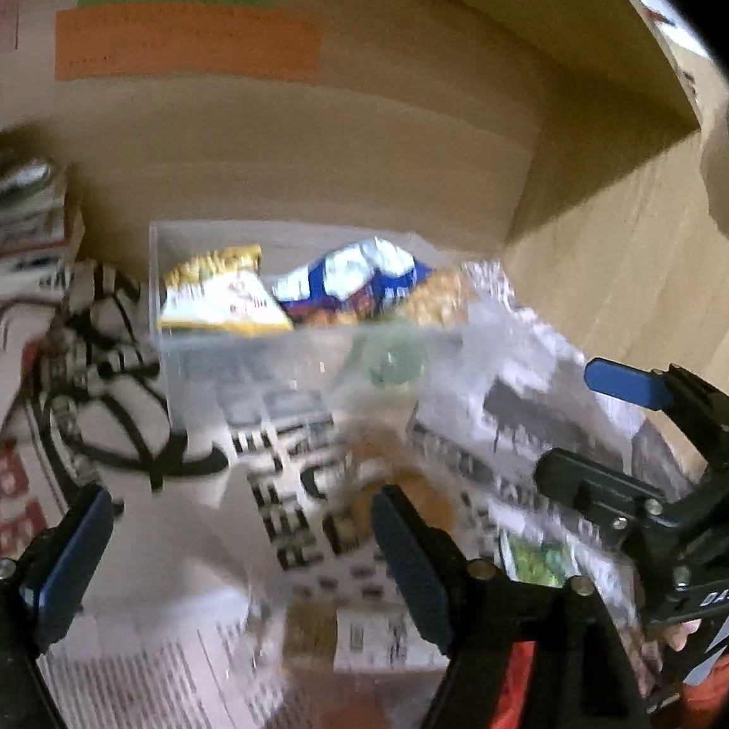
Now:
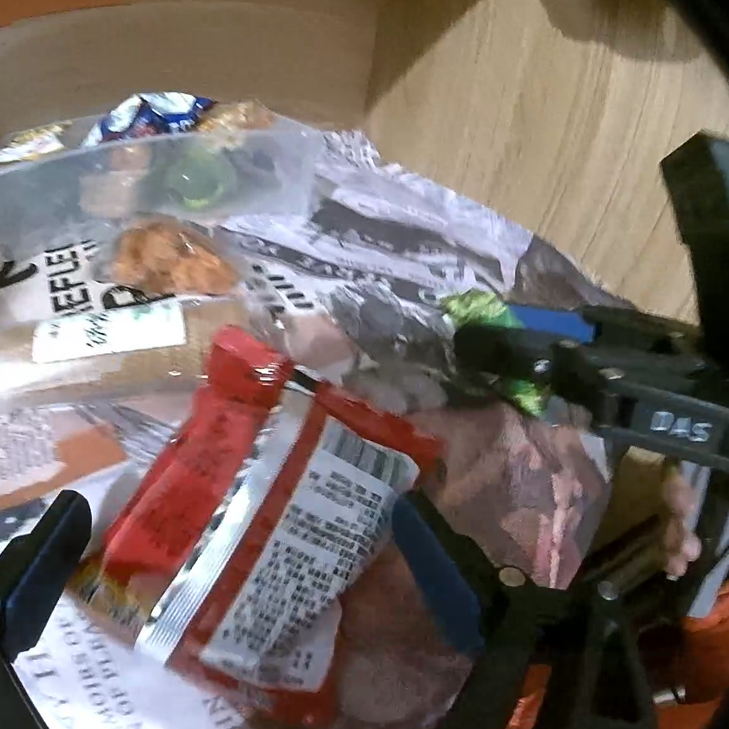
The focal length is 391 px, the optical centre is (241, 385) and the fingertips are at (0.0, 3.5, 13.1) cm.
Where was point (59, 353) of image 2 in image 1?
[360, 666]
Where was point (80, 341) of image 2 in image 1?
[382, 658]
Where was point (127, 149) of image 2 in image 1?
[343, 328]
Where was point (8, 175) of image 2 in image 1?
[209, 347]
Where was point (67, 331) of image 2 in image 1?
[368, 641]
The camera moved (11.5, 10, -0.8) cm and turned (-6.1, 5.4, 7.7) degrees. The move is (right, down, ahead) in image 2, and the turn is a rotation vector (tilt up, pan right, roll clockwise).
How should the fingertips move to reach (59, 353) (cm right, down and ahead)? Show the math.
In image 1: (360, 666)
Lens distortion: too large to triangulate
Estimated depth ≈ 13.6 cm
Right of the camera ≈ -6.9 cm
Down from the camera ≈ -1.2 cm
From the fingertips = (right, down, depth) − fingertips = (-6.9, -1.2, 13.6) − (0.0, 3.5, 13.1) = (-6.9, -4.7, 0.5) cm
Would the fingertips close on that exact spot? no
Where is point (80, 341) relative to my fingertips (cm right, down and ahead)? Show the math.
In image 1: (382, 658)
Lens distortion: too large to triangulate
Estimated depth ≈ 13.9 cm
Right of the camera ≈ -6.1 cm
Down from the camera ≈ -1.7 cm
From the fingertips = (right, down, depth) − fingertips = (-6.1, -1.7, 13.9) − (0.0, 3.5, 13.1) = (-6.1, -5.2, 0.8) cm
Would the fingertips close on that exact spot? no
